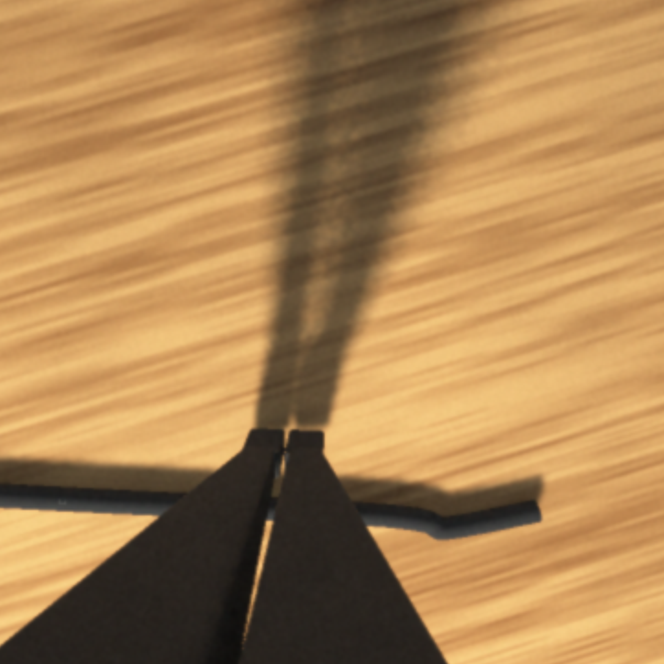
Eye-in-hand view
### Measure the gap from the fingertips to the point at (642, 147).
0.129 m.

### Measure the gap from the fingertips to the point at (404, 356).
0.041 m.

